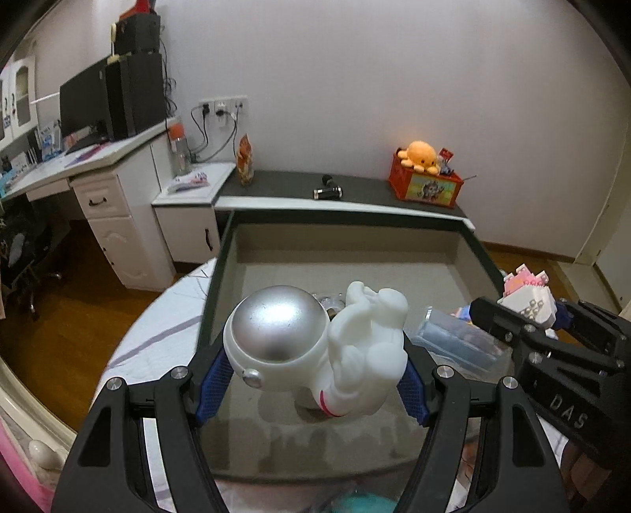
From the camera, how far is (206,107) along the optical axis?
0.916 m

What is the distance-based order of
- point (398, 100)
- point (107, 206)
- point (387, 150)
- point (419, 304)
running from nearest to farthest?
point (419, 304) → point (107, 206) → point (398, 100) → point (387, 150)

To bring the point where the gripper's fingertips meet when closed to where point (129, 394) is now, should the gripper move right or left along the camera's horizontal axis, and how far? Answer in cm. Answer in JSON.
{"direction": "left", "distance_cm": 6.5}

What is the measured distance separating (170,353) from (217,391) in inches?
5.28

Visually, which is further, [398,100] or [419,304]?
[398,100]

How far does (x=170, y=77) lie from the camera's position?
2.548 feet

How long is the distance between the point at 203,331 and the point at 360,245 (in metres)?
0.188

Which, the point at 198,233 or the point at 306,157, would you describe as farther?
the point at 306,157

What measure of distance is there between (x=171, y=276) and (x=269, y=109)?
944mm

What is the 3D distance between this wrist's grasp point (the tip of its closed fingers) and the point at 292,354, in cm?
5.3

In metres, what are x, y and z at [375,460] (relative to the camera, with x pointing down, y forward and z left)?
(0.142, 0.124, -0.047)

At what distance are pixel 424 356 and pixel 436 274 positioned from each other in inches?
8.42

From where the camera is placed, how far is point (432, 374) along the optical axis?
0.071m

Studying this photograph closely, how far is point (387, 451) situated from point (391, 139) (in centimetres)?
122.0

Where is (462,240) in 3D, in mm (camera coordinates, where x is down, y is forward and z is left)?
(-25, 263, -193)

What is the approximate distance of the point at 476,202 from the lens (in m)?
1.247

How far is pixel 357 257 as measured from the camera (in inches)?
10.65

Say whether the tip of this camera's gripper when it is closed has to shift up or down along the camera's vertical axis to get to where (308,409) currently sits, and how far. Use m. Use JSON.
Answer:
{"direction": "down", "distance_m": 0.075}

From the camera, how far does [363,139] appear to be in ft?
3.445

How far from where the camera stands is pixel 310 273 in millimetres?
253

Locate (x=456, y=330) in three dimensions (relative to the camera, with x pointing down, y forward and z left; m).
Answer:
(0.047, 0.136, -0.098)

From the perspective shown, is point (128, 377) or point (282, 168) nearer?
point (128, 377)

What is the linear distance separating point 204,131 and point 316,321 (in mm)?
1242

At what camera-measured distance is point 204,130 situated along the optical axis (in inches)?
39.15

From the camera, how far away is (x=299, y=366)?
7.7 centimetres

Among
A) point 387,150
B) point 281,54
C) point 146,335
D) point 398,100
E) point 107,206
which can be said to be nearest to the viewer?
point 146,335

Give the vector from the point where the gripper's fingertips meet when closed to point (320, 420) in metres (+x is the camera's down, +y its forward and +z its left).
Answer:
(0.081, 0.018, -0.008)
